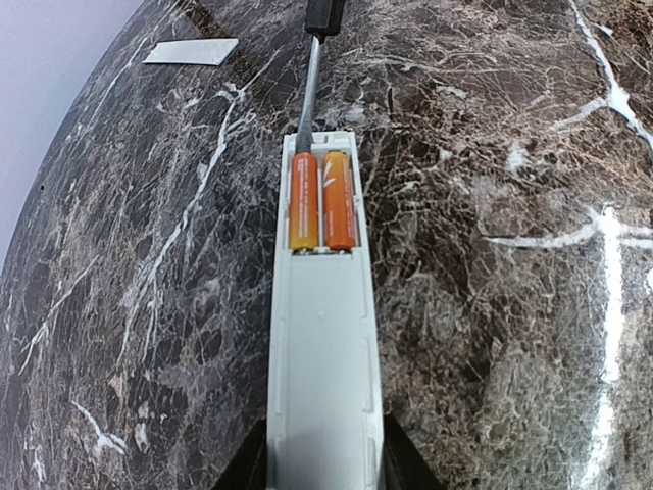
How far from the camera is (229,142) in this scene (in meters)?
0.197

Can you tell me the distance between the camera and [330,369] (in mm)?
86

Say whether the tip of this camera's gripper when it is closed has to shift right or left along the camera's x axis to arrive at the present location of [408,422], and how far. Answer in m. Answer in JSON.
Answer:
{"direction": "right", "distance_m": 0.029}

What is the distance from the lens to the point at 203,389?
0.147 metres

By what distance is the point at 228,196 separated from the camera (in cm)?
18.2

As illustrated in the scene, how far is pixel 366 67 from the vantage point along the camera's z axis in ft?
0.574

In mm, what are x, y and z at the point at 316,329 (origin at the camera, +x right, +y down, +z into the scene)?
(0, 22, 93)

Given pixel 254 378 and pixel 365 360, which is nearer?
pixel 365 360

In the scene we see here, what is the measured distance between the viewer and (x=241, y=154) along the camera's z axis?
189 mm

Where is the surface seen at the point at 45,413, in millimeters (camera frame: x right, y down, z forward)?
(-216, 132, 196)

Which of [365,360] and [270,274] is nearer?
[365,360]

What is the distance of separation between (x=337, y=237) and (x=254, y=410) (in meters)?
0.082

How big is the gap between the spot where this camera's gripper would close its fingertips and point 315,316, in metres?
0.035

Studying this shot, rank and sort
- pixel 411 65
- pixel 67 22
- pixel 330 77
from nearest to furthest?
pixel 411 65, pixel 330 77, pixel 67 22

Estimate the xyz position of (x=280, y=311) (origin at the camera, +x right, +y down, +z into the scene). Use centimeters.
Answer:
(-1.1, 1.8, 9.7)

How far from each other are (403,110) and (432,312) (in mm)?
95

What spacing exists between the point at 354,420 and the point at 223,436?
8.7cm

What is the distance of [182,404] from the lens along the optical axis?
0.149 metres

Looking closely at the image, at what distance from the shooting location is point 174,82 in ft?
0.857

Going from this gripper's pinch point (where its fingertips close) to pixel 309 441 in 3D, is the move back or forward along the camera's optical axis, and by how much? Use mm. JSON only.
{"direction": "back", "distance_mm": 17}

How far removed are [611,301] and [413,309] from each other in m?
0.076

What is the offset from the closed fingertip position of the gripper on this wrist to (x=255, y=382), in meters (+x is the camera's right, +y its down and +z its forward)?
(-0.029, 0.003, 0.046)

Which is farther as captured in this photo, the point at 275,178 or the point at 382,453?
the point at 275,178

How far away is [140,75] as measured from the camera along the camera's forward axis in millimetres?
307

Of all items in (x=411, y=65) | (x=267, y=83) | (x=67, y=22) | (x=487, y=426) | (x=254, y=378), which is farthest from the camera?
(x=67, y=22)

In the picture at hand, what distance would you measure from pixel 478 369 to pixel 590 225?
6.9 cm

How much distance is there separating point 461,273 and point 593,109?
0.101 metres
